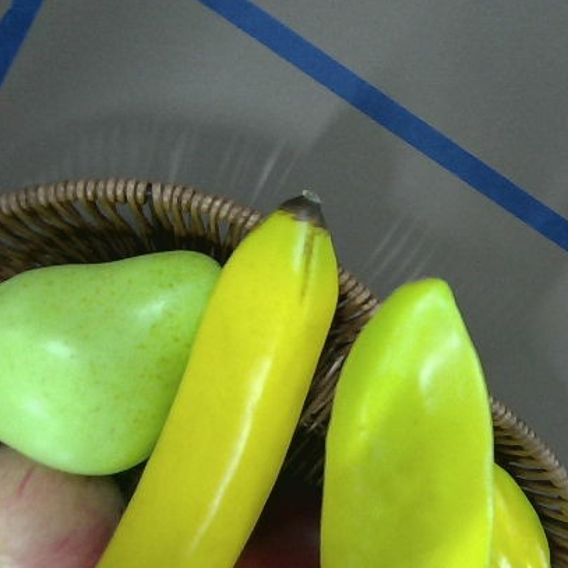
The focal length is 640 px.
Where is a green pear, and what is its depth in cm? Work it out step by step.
Position in the image: (73, 352)
Endpoints: (32, 458), (103, 262)
Size in pixels = sqrt((103 - 32)^2 + (458 - 262)^2) = 208 px
Physical size: about 6.5 cm
Depth = focal length * physical size / size in pixels = 640 * 6.5 / 208 = 20.0 cm
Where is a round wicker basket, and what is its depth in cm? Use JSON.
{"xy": [85, 219], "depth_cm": 22.6}
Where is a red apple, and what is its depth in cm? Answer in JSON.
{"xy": [7, 529], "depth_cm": 21.4}
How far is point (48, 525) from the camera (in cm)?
22.0
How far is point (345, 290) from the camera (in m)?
0.218
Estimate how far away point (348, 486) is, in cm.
13.7
